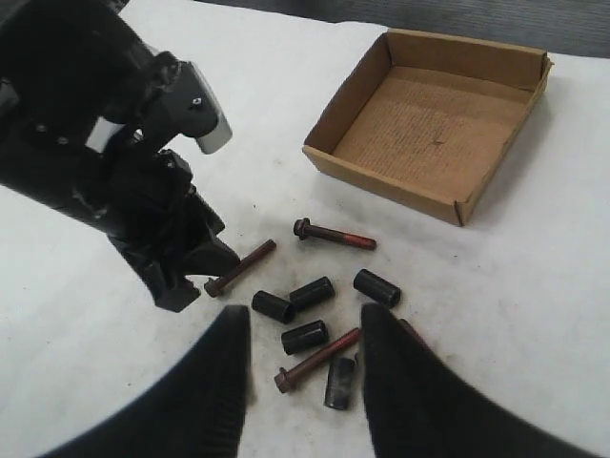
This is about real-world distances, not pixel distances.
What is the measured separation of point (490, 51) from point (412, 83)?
8.1cm

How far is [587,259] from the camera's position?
0.327 m

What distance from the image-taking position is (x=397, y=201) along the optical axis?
401mm

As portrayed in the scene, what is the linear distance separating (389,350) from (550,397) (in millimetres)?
263

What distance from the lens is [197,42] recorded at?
0.644 meters

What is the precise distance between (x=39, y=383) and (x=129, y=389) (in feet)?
0.360

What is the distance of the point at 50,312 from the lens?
1.625ft

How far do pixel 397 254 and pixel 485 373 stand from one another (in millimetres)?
108

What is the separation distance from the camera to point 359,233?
1.328 feet

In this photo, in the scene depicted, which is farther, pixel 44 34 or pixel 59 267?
pixel 59 267

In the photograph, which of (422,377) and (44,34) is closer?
(422,377)

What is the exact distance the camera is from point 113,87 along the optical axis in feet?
0.827

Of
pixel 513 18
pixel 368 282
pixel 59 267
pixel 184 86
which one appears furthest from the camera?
pixel 59 267

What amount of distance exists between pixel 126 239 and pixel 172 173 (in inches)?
2.10

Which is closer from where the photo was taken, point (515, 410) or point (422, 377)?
point (422, 377)

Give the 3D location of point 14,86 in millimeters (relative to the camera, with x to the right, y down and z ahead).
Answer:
(-145, -60, 235)

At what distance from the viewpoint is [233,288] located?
1.392ft

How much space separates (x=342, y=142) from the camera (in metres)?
0.459

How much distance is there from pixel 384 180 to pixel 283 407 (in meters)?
0.192

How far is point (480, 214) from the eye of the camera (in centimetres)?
37.2

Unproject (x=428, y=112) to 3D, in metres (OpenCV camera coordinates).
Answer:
(0.115, -0.089, 0.439)

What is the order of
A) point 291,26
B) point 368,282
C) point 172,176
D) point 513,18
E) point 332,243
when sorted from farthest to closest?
point 291,26 → point 513,18 → point 332,243 → point 368,282 → point 172,176

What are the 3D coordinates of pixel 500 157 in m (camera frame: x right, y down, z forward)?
(0.153, -0.039, 0.369)
